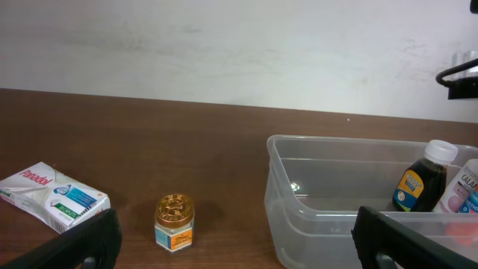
### Would a person facing the camera need to reach to their left to get the box seen at (39, 190)?
no

### Trimming one side off the image so that the box seen at (39, 190) stays in, which side goes, the right or left?
right

